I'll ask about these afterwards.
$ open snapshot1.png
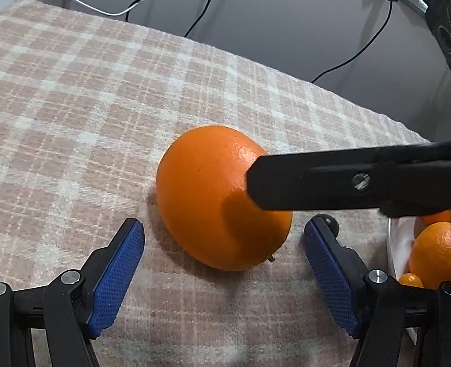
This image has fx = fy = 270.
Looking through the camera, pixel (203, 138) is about 0.122m away.
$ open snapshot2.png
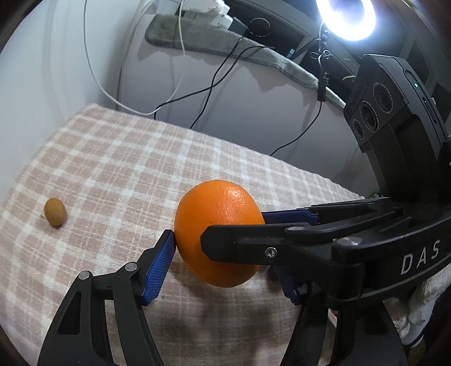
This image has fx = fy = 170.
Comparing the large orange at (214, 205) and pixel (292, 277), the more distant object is the large orange at (214, 205).
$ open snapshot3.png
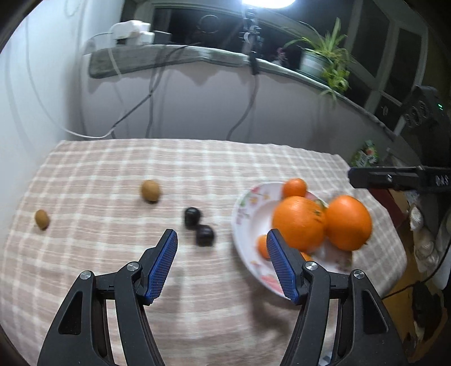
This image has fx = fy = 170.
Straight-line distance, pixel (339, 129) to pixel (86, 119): 0.940m.
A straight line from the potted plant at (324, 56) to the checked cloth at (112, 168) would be 0.699m long.
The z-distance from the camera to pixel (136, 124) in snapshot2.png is 0.241m.
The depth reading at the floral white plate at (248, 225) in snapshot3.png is 0.203m.
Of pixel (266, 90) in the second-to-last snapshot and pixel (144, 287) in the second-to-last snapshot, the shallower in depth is pixel (144, 287) in the second-to-last snapshot.
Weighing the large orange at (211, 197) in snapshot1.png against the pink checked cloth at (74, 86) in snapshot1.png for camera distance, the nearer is the large orange.
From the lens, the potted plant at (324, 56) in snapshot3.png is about 0.394m away.
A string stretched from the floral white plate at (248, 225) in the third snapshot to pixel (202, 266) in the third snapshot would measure 0.072m.
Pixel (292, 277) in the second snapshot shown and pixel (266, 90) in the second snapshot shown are 0.424m apart.
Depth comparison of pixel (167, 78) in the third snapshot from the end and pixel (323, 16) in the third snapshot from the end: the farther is pixel (323, 16) in the third snapshot from the end.
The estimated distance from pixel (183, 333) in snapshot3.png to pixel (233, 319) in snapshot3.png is 0.051m.
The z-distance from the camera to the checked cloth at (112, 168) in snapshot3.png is 0.246m.
